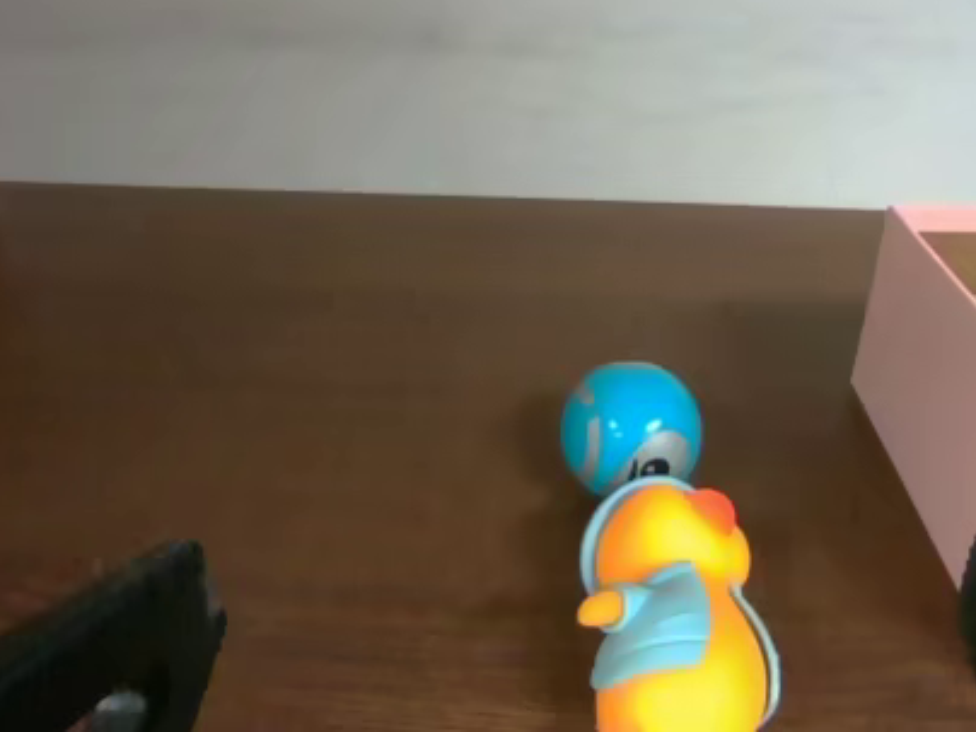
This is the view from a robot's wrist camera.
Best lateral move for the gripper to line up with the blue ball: right.
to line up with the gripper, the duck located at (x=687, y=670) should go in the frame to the left.
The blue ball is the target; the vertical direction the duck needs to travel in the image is up.
